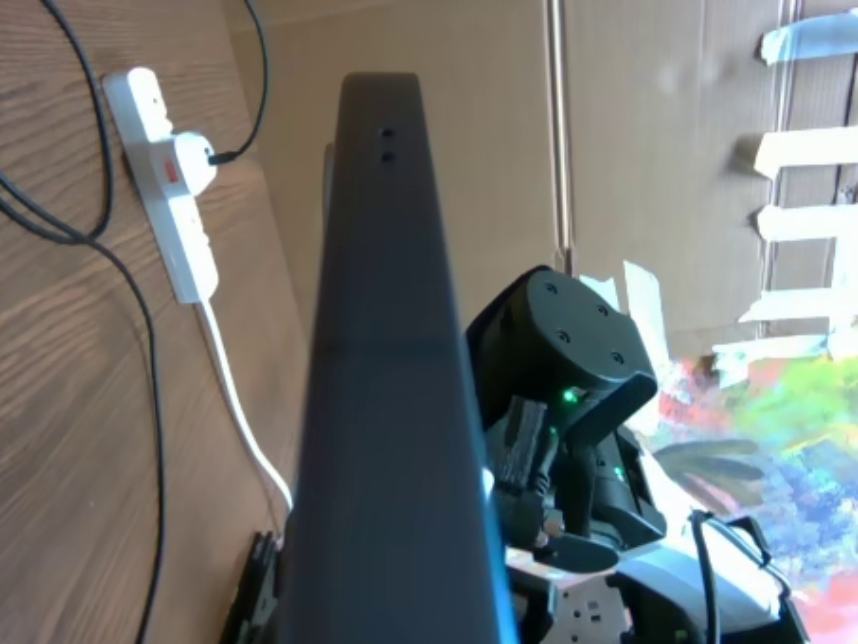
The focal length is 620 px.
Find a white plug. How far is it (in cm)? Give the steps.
Pixel: (167, 158)
Endpoints: (141, 69), (214, 288)
Span in pixels = sqrt((214 - 141)^2 + (288 - 69)^2) = 231 px
Actual span ≈ 20.2 cm
Distance from the camera = focal length * actual span / span in pixels = 620 * 20.2 / 231 = 54.2 cm
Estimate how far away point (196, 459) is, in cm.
57.6
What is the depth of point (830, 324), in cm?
100.3
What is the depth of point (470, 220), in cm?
93.6
